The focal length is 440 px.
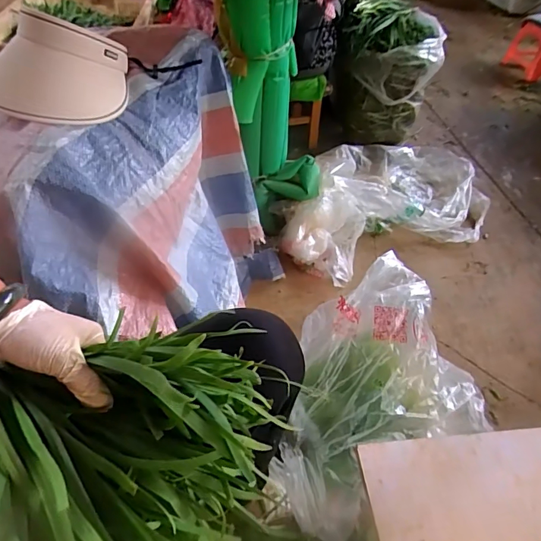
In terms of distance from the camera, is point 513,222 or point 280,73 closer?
point 280,73

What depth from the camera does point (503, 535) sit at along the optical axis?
47.9cm

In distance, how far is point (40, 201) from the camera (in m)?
0.61

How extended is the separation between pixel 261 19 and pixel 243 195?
0.38m

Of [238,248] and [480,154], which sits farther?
[480,154]

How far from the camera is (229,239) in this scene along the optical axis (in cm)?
112.2

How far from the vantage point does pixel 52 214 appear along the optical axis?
2.049 ft

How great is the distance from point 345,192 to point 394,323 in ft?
2.20

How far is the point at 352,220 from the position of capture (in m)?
1.23

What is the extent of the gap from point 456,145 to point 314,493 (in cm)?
158.8

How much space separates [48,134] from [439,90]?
7.014 ft

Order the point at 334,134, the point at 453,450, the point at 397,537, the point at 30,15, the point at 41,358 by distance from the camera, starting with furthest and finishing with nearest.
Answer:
the point at 334,134, the point at 30,15, the point at 453,450, the point at 397,537, the point at 41,358

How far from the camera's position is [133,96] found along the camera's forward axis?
0.78m

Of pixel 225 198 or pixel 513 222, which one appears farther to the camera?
pixel 513 222

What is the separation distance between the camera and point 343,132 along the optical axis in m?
1.67

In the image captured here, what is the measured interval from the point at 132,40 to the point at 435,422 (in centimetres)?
90.8

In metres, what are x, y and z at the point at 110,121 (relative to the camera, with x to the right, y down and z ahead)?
(-0.260, -0.243, 0.716)

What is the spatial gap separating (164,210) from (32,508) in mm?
551

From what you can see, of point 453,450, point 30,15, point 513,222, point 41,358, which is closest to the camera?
point 41,358

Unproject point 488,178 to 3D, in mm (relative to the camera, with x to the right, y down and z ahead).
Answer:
(811, -343, 1631)

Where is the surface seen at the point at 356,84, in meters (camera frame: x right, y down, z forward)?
(0.300, -0.648, 1.533)

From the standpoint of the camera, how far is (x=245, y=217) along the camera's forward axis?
3.505 ft

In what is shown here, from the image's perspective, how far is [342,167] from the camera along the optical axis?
130.9 cm
